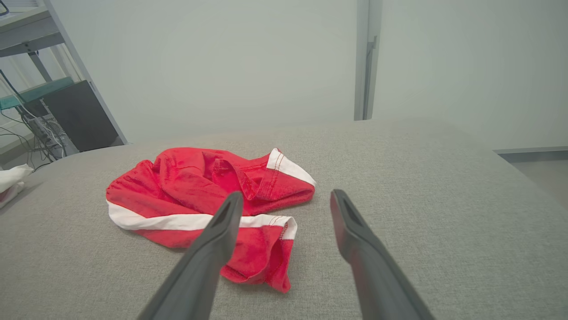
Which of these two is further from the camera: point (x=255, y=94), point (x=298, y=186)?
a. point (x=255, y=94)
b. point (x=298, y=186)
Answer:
a
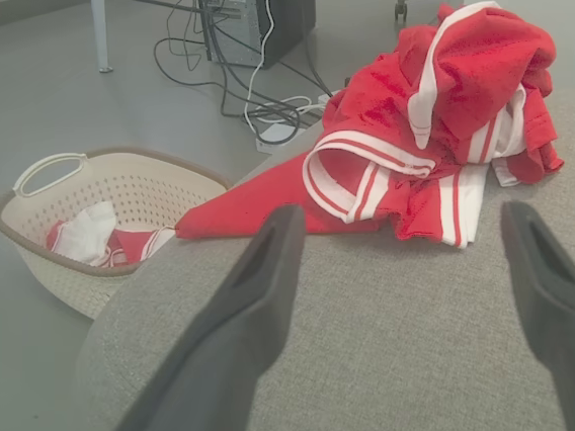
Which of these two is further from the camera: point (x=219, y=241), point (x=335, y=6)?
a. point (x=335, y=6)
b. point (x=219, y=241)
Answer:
a
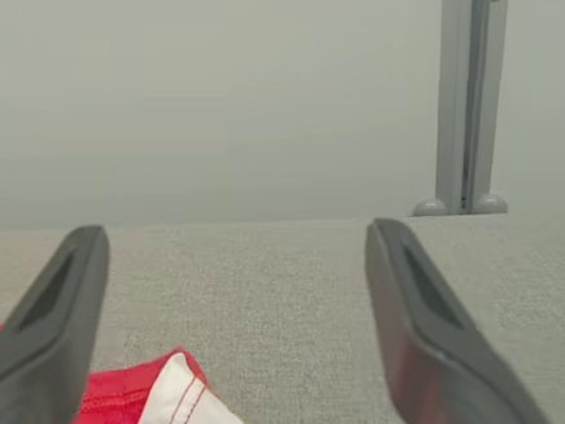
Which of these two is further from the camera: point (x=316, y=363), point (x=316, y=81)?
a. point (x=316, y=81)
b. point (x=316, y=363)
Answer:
a
